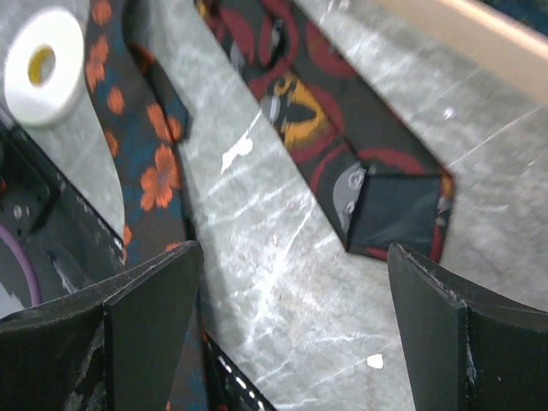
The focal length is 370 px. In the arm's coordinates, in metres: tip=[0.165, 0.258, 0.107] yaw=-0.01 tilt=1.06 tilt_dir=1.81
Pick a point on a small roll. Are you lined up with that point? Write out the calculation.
Small roll: pixel (41, 98)
Going straight down, the gripper lands at: (360, 252)
Gap right in the picture ≈ -0.321 m
Gap up in the picture ≈ 0.151 m
Picture right, in the arm's axes = (cos(yaw), sin(yaw)) = (cos(-0.01), sin(-0.01)) = (1.000, -0.010)
Picture up, in the arm's axes = (-sin(yaw), cos(yaw)) = (0.010, 1.000)
Move = gap right × picture right + gap up × picture up = -0.321 × (1.000, -0.010) + 0.151 × (0.010, 1.000) = (-0.319, 0.154) m
Goal = tip + move = (0.165, 0.258) + (-0.319, 0.154) = (-0.154, 0.412) m
Distance to move = √((-0.319)² + 0.154²) = 0.354 m
Lined up (within 0.02 m)? 0.354 ≥ 0.02, so no
